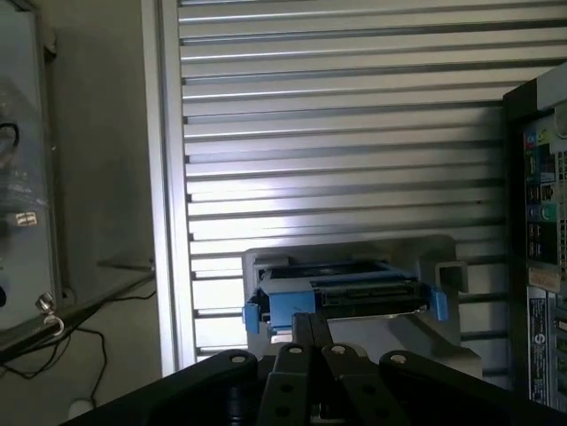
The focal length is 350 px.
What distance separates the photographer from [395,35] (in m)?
0.35

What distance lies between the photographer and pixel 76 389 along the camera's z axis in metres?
1.21

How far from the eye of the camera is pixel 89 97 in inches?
46.75

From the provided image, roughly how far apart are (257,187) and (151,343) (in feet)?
3.48

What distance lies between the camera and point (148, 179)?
118.4cm

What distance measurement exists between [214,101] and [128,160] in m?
0.95

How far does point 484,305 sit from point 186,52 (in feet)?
1.33

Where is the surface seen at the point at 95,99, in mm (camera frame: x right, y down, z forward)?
(-645, -402, 1187)

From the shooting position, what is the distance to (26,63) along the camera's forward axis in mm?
1057

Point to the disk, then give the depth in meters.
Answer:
[341,298], 0.204 meters

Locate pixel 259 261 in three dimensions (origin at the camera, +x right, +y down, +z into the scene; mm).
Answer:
(-23, 42, 331)

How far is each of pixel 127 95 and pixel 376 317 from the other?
123.8 centimetres

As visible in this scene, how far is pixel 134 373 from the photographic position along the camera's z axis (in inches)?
47.52

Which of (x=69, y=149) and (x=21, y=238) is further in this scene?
(x=69, y=149)

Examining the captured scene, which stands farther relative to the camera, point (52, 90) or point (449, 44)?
point (52, 90)

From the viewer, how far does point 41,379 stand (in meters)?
1.22

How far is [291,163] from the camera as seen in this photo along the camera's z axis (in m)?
0.36

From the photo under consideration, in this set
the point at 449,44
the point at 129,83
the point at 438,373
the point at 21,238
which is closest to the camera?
the point at 438,373
